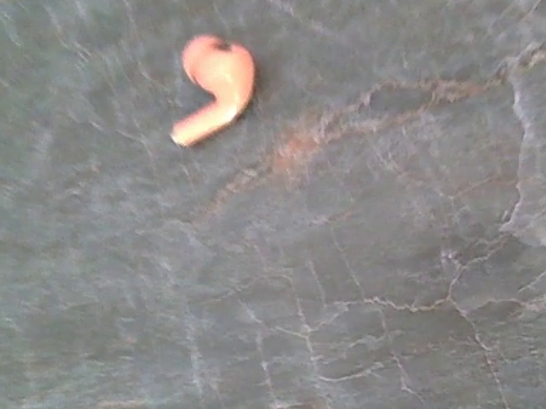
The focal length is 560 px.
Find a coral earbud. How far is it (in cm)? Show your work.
Pixel: (217, 64)
Edge pixels: (208, 136), (222, 40)
Size in the image = sqrt((222 - 208)**2 + (136 - 40)**2) = 97 px
Actual size ~ 2.6 cm
Depth = focal length * actual size / size in the image = 560 * 2.6 / 97 = 15.0 cm
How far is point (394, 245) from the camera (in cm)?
15.0
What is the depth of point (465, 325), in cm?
14.6
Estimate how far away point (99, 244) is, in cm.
17.0
